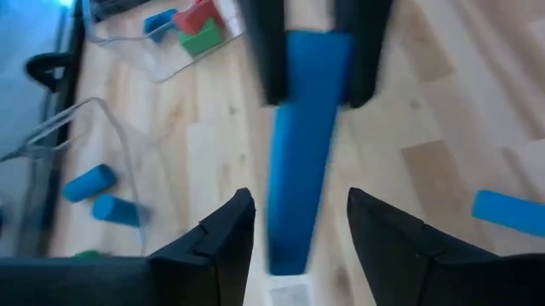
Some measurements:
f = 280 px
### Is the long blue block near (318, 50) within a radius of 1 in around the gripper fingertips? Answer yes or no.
no

